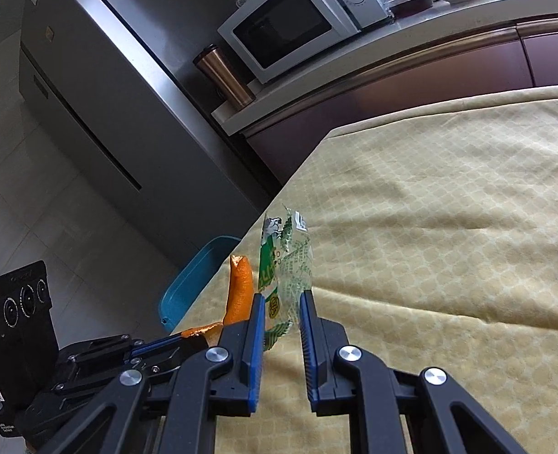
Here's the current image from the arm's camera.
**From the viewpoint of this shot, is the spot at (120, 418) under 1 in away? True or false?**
false

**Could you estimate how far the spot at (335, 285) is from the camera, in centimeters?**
20.1 cm

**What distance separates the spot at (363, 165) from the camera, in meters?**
0.290 m

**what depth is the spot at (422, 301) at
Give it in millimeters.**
147 mm

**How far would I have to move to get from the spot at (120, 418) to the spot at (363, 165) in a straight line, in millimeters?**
297 mm

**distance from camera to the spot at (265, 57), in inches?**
28.6 in

